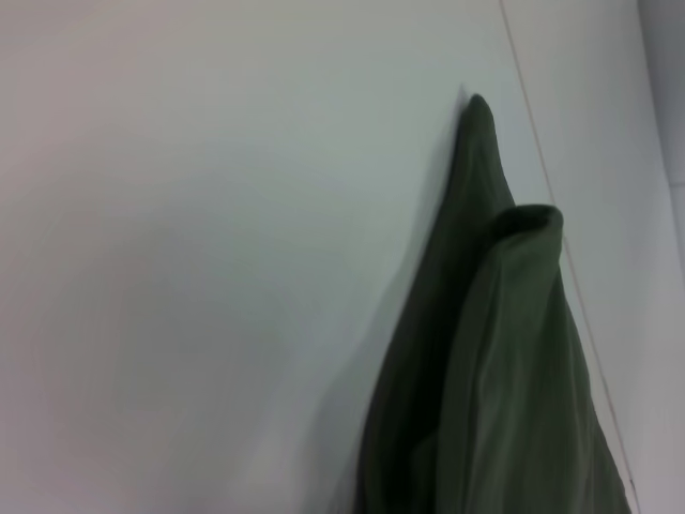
Estimate depth: the table at 214,268.
=> 14.8 cm
How far does the camera sit from the spot at pixel 196,253?
=> 14.3 cm
Now find how far the table at 214,268 is from the spot at pixel 176,247.
=> 1.2 cm
